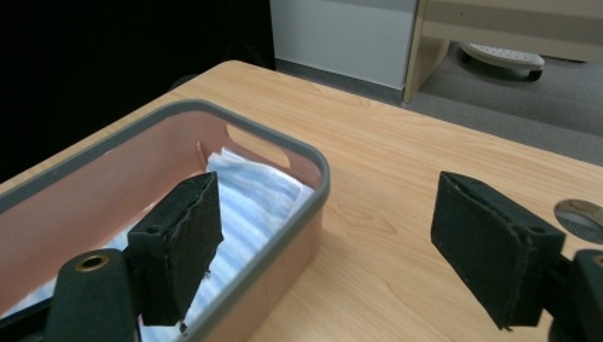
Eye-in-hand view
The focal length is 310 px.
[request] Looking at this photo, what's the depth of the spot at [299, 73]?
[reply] Approximately 1614 mm.
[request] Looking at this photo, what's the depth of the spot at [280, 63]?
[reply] Approximately 1686 mm.
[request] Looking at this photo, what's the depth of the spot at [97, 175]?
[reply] Approximately 269 mm.
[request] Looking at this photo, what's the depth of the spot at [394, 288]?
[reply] Approximately 242 mm.
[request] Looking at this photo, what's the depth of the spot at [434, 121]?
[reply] Approximately 393 mm.
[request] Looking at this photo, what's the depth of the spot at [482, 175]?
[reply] Approximately 320 mm.
